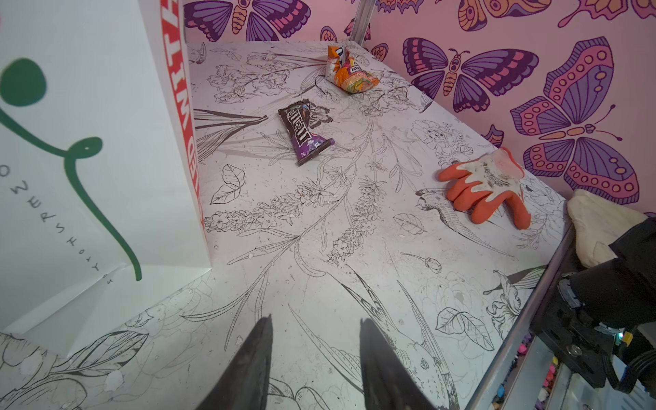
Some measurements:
Q: lateral offset of the orange glove located at (485, 188) from the end effector's fingertips. (Unit: centimeters)
=> 28.2 centimetres to the right
Quick check: fingertips to the orange glove located at (485, 188), along the approach axis, how far? (Unit: centimeters)
=> 28.8 centimetres
